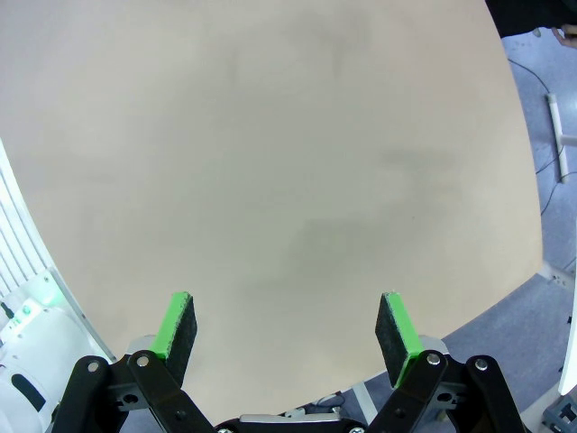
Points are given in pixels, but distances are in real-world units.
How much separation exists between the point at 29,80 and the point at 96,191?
6.12 inches

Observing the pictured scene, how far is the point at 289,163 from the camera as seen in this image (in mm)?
310

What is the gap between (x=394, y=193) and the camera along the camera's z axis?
1.091 ft

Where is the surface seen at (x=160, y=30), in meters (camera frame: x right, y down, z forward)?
(-0.126, -0.187, 0.259)

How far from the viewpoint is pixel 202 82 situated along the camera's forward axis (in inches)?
10.98

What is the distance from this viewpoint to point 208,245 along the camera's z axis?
0.318 meters

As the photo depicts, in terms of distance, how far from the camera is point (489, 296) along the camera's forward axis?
0.391 m

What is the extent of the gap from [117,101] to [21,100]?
0.128 meters

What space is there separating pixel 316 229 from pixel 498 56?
0.318 metres

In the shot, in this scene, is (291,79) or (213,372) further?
(213,372)

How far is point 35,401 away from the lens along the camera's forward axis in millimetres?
285

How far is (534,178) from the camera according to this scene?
35.7 cm

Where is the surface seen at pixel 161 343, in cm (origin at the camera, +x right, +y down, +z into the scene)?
(-4.2, 3.9, 9.6)

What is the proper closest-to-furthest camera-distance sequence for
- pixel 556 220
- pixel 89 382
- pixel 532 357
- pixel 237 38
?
pixel 89 382 → pixel 237 38 → pixel 556 220 → pixel 532 357

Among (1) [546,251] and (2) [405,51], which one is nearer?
(2) [405,51]

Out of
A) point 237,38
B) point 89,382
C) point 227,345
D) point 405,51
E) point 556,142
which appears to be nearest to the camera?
point 89,382

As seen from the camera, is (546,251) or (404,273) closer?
(404,273)

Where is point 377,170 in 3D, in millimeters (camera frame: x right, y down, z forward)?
(89, -54, 324)

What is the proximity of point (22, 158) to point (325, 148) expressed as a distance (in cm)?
33.0

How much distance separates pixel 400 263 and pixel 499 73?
0.889ft

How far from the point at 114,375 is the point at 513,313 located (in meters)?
2.055

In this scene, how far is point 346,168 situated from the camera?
31.9 cm

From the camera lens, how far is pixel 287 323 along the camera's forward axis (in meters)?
0.351
